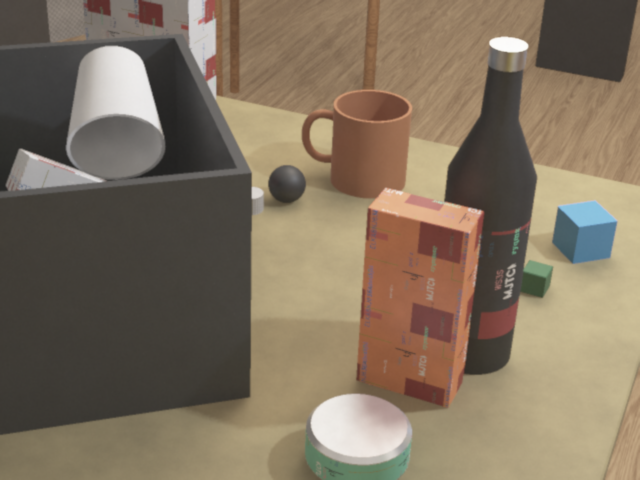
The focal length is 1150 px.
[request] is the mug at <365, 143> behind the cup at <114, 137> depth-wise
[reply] yes
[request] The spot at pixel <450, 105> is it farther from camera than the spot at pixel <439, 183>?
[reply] yes
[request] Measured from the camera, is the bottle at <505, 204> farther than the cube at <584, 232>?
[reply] no
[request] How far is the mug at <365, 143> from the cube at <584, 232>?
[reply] 0.26 metres
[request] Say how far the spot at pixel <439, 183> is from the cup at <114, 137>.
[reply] 0.44 metres
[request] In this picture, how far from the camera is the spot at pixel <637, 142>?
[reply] 3.11 metres
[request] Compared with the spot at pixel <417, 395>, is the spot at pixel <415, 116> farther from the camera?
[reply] yes
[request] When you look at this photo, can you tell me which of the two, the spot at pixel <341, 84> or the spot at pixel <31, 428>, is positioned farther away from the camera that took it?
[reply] the spot at pixel <341, 84>
